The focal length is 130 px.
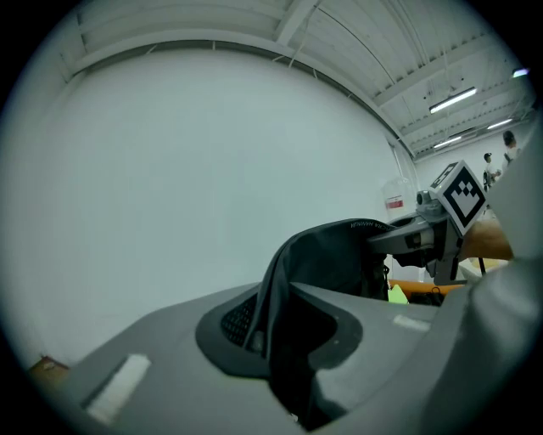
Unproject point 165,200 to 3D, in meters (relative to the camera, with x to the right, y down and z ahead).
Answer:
(-0.357, -0.061, 0.354)

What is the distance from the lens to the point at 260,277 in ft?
1.480

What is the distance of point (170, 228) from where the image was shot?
351mm

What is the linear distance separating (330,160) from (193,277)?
907 millimetres

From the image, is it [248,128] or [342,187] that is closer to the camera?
[248,128]

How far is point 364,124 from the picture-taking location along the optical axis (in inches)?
45.82

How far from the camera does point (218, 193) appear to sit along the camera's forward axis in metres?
0.434

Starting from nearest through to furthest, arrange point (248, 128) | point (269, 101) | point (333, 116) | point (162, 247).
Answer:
point (162, 247) < point (248, 128) < point (269, 101) < point (333, 116)

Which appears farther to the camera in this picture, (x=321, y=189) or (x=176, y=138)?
(x=321, y=189)

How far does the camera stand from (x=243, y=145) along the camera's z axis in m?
0.500

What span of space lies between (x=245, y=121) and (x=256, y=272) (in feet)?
2.215

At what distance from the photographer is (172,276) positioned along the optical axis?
330mm

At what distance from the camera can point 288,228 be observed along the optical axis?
53.0 centimetres

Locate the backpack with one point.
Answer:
(339, 254)

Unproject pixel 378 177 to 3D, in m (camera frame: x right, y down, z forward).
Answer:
(1.052, -0.415, 1.021)

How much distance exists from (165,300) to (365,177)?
138.1cm

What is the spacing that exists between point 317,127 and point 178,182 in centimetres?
86.7

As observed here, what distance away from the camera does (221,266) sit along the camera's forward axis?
402 mm
